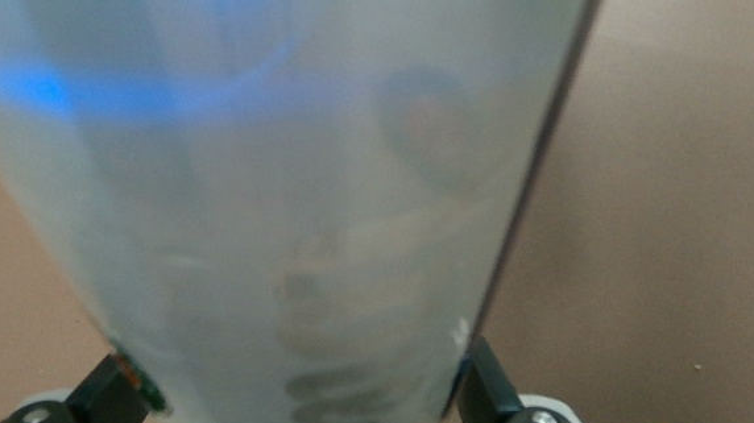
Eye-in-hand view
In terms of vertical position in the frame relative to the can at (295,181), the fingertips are further down.
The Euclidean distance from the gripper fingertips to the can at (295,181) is 74 mm.
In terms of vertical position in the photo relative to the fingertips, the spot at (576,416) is further down.
